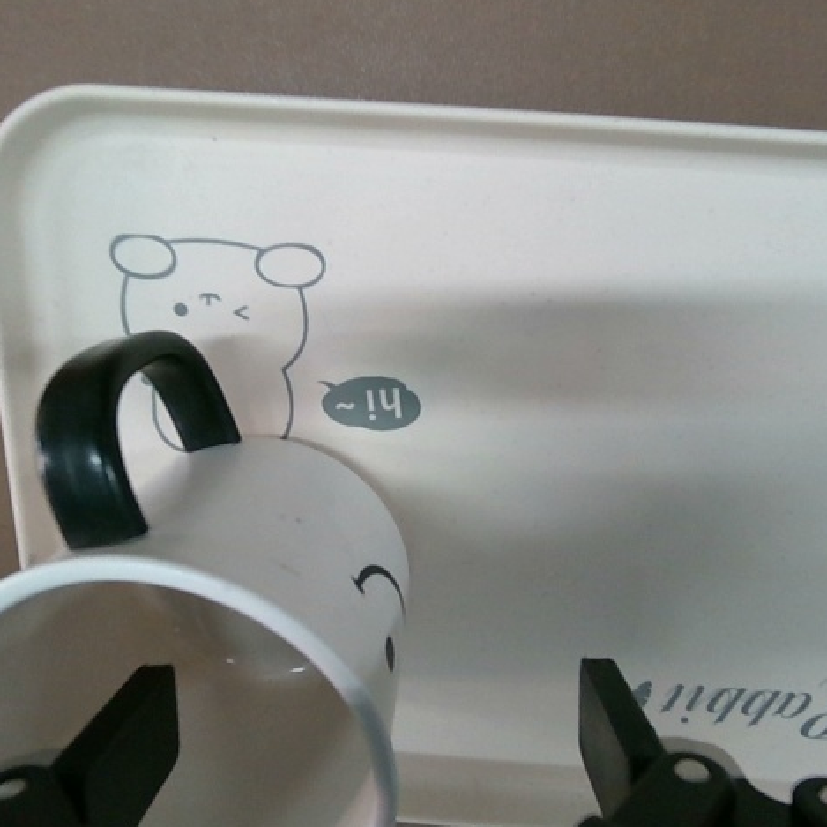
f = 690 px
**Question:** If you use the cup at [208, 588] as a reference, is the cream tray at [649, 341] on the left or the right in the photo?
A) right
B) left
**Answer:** A)

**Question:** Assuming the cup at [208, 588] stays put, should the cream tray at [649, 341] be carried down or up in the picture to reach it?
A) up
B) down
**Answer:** B)

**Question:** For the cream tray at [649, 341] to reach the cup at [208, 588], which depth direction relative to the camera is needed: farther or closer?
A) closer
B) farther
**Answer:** A)

